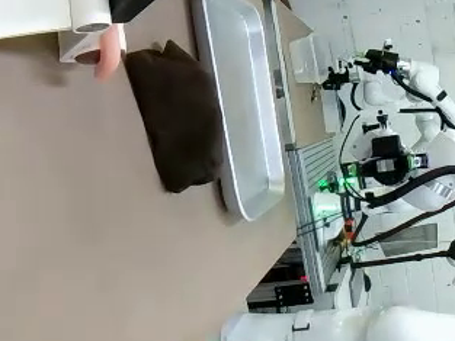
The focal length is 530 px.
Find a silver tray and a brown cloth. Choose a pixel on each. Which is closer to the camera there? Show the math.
Silver tray: pixel (228, 25), depth ~ 84.6 cm
Brown cloth: pixel (173, 90), depth ~ 53.9 cm
Depths: 53.9 < 84.6
Closer: brown cloth
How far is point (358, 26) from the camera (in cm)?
387.6
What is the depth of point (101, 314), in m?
0.415
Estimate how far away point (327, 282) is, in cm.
233.3
